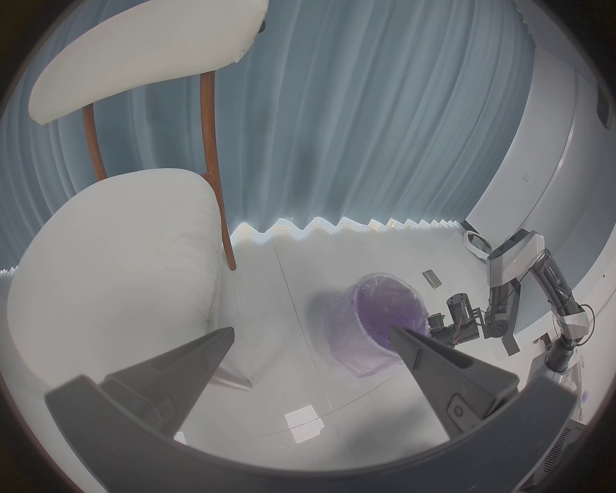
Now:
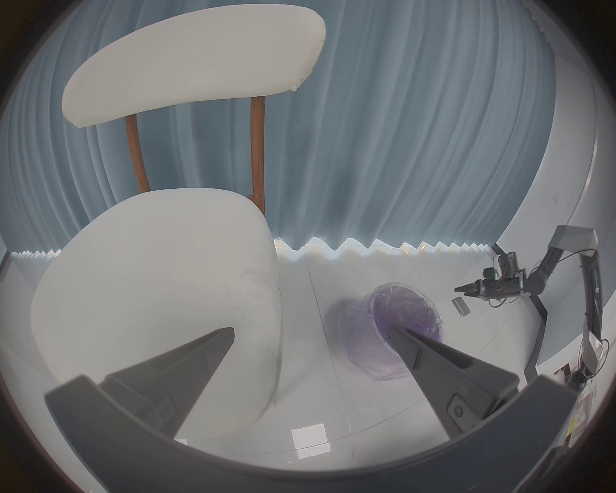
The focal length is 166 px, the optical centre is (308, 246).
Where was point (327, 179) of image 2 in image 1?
[289, 157]
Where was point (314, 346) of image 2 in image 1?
[286, 326]
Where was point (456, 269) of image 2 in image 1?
[426, 244]
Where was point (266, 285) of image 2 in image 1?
[200, 248]
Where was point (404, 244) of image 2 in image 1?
[372, 220]
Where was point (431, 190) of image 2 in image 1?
[397, 166]
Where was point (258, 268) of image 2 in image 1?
[194, 232]
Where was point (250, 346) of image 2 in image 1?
[177, 307]
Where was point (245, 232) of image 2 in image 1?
[188, 202]
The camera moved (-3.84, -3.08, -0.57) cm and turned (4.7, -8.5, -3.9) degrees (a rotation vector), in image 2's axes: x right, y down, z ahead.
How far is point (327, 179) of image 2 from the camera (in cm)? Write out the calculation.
Match in image 1: (289, 157)
Lens distortion: too large to triangulate
Depth ≈ 65.8 cm
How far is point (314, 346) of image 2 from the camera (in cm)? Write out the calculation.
Match in image 1: (286, 326)
Lens distortion: too large to triangulate
Depth ≈ 51.5 cm
